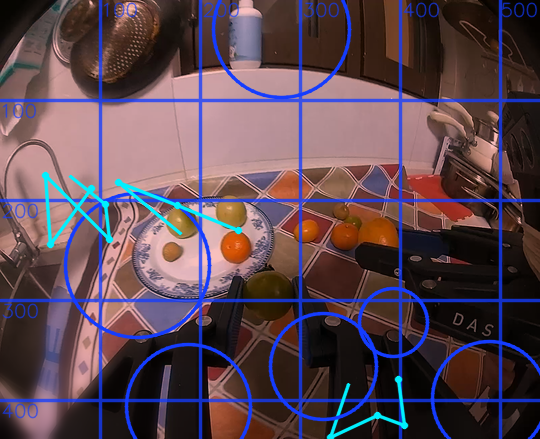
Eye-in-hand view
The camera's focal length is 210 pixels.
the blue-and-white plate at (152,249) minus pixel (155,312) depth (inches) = 2.9
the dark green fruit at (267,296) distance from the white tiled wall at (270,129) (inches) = 13.6
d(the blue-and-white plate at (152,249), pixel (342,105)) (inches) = 17.4
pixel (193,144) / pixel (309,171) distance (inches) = 9.2
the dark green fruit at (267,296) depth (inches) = 3.9
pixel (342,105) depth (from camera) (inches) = 13.9
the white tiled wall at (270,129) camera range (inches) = 14.3
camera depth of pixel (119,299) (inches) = 8.5
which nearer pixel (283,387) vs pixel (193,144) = pixel (283,387)
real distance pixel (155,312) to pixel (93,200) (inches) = 13.0
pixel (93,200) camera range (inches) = 13.3
